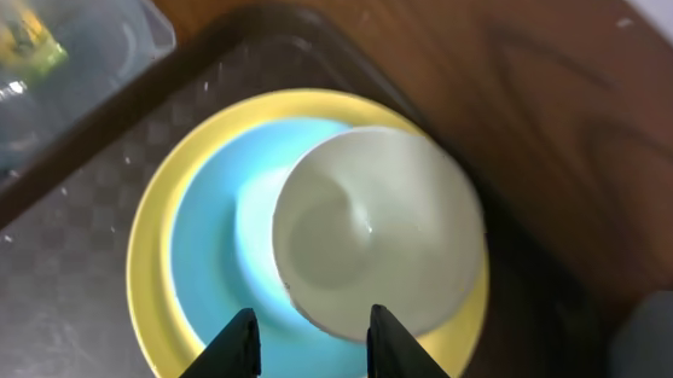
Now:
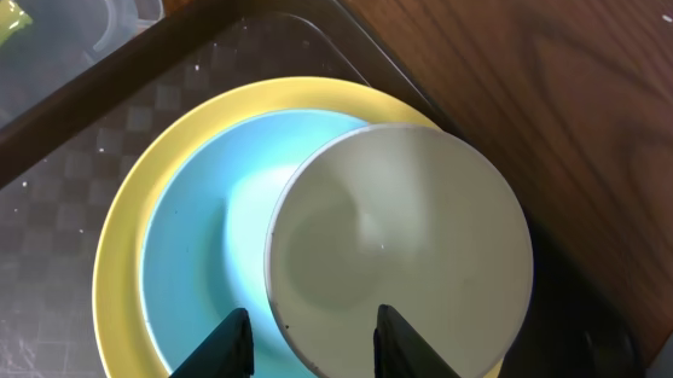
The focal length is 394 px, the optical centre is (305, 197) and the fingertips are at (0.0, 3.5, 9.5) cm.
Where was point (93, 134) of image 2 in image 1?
[120, 147]
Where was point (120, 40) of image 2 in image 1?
[139, 65]
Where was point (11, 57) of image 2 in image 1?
[49, 85]
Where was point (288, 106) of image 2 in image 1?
[285, 116]
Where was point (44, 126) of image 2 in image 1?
[78, 141]
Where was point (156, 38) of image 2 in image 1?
[171, 64]
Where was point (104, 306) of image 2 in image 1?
[137, 290]
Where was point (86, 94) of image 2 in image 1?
[113, 113]
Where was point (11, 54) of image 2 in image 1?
[50, 83]
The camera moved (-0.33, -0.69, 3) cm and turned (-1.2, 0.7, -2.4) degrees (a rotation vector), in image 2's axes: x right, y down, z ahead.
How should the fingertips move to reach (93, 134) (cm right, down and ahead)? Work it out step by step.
Same point in image 1: (120, 147)
Lens distortion: small
Without the rotation = (120, 147) rotated by (1.2, -0.7, 2.4) degrees = (116, 130)
Parallax in x = 116 - 93 = 23 px
Pixels from centre = 116 - 305 = -189 px
Depth = (focal length × move right - pixels from centre × move ahead) / parallax = (394 × (-0.33) - (-189) × 3) / 23 = (-130.02 - (-567)) / 23 = 436.98 / 23 = 19.0 cm
Right of the camera = (x - centre x) × depth / focal length = (93 - 305) × 19.0 / 394 = -10.2 cm
Down from the camera = (y - centre y) × depth / focal length = (134 - 197) × 19.0 / 394 = -3.0 cm
From the fingertips = (right, down, depth) - fingertips = (-10.2, -3.0, 19.0) - (0.0, 3.5, 9.5) = (-10.2, -6.5, 9.5) cm
If I closed now, would that point be between the fingertips? no
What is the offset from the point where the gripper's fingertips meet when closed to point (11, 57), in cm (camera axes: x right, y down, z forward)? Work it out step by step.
Same point in image 1: (49, 85)
Lens distortion: small
Without the rotation = (49, 85) rotated by (1.2, -0.7, 2.4) degrees = (46, 64)
Parallax in x = 46 - 11 = 35 px
Pixels from centre = 46 - 305 = -259 px
Depth = (focal length × move right - pixels from centre × move ahead) / parallax = (394 × (-0.33) - (-259) × 3) / 35 = (-130.02 - (-777)) / 35 = 646.98 / 35 = 18.5 cm
Right of the camera ≈ -14.0 cm
Down from the camera ≈ -6.7 cm
From the fingertips = (right, down, depth) - fingertips = (-14.0, -6.7, 18.5) - (0.0, 3.5, 9.5) = (-14.0, -10.2, 9.0) cm
If I closed now, would that point be between the fingertips? no
